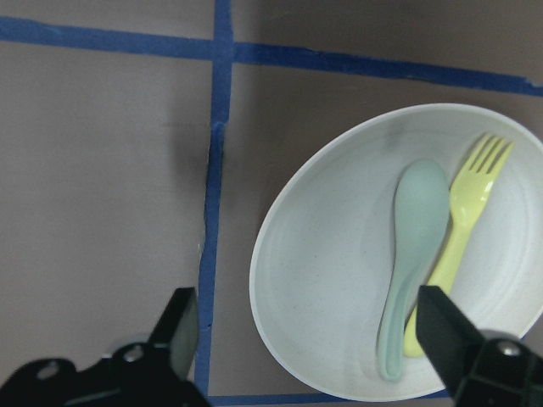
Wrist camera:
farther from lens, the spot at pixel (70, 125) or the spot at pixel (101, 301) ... The spot at pixel (101, 301)
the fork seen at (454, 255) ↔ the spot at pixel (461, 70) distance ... 11.0 cm
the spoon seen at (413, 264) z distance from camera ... 24.4 cm
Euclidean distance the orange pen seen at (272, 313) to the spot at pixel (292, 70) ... No orange pen in this image
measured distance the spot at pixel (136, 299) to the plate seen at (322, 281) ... 11.6 cm
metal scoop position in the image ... Not visible
